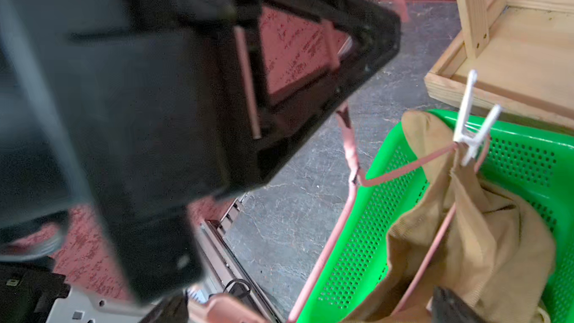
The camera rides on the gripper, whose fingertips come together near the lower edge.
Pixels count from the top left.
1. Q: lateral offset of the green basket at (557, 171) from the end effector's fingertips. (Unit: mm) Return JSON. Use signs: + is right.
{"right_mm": 306}
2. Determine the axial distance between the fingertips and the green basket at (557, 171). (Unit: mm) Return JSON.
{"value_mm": 238}
